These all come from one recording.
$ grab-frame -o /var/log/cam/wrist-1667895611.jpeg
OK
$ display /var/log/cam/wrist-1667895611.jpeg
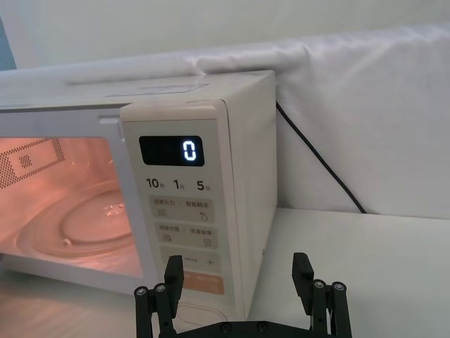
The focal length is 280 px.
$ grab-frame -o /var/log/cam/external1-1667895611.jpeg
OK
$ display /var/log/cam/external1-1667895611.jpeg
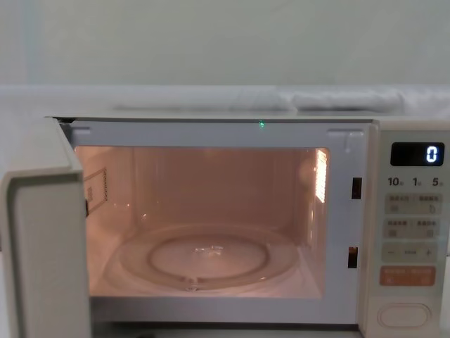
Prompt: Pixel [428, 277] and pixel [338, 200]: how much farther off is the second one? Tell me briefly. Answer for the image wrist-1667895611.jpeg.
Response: Close to 15.7 centimetres.

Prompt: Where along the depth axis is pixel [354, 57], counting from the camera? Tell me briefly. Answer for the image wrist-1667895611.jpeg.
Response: Roughly 40.2 centimetres.

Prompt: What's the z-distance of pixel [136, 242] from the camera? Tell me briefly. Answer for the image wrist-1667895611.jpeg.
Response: 26.5 centimetres from the camera.

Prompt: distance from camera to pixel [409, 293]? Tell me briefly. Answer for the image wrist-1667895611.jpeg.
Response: Estimated at 33.2 centimetres.

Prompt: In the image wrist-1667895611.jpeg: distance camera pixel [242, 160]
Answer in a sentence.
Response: It's roughly 24.8 centimetres from the lens.

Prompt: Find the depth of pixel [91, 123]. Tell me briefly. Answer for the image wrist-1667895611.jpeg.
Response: 22.4 centimetres, roughly.

